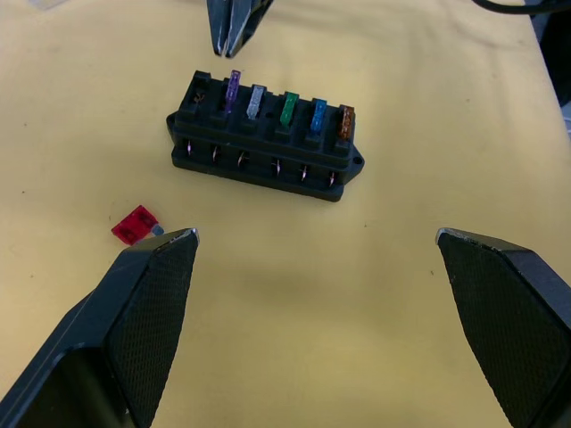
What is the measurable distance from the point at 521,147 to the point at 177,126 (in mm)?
218

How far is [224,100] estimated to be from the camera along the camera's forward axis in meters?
0.184

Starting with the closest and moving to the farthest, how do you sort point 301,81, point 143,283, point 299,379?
point 143,283
point 299,379
point 301,81

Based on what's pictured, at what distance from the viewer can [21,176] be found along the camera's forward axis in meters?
0.181

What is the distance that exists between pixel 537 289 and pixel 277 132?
0.438 feet

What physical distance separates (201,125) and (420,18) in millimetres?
231

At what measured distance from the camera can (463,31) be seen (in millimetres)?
291

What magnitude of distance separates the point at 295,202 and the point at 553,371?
0.466 ft

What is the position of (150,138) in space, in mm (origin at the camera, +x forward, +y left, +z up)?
(203, 78, 44)

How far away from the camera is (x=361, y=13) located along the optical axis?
288 mm

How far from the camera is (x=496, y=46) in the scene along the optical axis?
0.286 meters

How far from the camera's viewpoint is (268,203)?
19.0 centimetres

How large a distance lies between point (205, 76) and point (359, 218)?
11.2 cm

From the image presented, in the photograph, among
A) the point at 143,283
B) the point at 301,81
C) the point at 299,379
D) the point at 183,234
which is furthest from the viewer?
the point at 301,81

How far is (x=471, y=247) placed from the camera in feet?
0.279

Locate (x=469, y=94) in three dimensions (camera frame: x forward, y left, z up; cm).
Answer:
(25.2, -13.4, 8.6)

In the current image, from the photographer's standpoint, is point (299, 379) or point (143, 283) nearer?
point (143, 283)

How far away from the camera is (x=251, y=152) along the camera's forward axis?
181 millimetres

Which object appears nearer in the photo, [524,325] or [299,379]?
[524,325]

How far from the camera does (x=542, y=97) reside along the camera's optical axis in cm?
26.0

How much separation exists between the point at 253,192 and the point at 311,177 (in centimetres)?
3.3

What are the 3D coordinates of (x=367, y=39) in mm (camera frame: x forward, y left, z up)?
(270, -64, 135)

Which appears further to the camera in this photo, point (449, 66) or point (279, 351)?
point (449, 66)
